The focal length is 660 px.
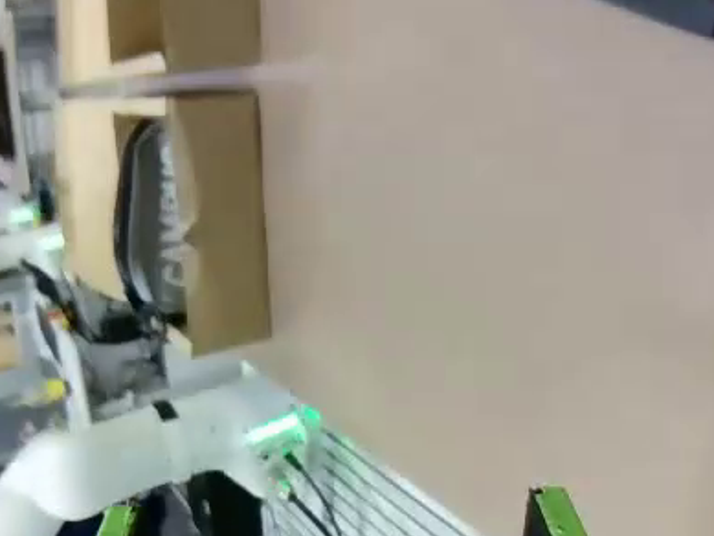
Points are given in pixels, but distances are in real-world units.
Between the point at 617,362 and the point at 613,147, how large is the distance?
110 millimetres

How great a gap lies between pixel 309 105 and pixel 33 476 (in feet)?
1.891

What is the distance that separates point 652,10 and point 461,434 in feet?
0.978

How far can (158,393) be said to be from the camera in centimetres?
253.4

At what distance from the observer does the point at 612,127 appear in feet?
1.021

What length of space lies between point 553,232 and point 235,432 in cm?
64.3

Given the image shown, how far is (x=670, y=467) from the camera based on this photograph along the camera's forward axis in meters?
0.310

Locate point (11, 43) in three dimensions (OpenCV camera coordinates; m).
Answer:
(-1.101, -0.767, 1.906)

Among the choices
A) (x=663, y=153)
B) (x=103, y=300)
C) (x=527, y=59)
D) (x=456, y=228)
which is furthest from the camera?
(x=103, y=300)

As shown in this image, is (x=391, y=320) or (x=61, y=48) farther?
(x=61, y=48)

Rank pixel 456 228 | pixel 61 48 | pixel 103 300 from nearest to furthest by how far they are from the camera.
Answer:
pixel 456 228
pixel 61 48
pixel 103 300

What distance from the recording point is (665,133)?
0.288 meters

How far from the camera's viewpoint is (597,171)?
0.325 meters

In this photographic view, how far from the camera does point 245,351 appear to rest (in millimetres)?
724

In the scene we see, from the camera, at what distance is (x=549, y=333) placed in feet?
1.213

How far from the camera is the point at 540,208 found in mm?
360

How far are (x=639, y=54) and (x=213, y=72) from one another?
397mm

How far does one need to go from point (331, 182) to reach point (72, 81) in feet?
1.518

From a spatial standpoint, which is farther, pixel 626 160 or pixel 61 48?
pixel 61 48

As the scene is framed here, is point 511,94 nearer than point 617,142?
No

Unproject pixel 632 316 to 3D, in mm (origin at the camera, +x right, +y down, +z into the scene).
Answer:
(140, 22, 321)

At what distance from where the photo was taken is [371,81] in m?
0.458

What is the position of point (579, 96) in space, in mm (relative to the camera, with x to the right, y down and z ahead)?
(114, -89, 324)
